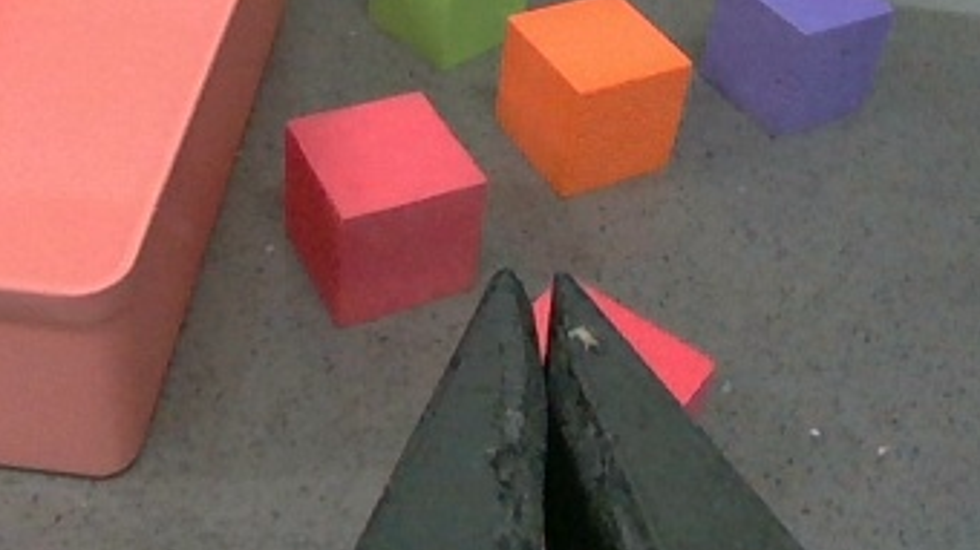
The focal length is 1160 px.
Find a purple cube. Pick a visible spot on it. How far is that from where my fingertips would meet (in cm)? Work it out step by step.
Where the fingertips would meet: at (528, 315), depth ≈ 10.2 cm
Purple cube: at (799, 33), depth ≈ 52.8 cm
Forward = object depth − fingertip depth = 52.8 − 10.2 = 42.6 cm
Right of the fingertips ≈ 16.8 cm
Down from the fingertips ≈ -5.2 cm
Straight-line distance = √(forward² + right² + down²) = √(42.6² + 16.8² + (-5.2)²) = 46.1 cm
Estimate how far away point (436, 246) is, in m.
0.434
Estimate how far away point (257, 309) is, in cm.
44.7
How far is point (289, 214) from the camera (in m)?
0.470
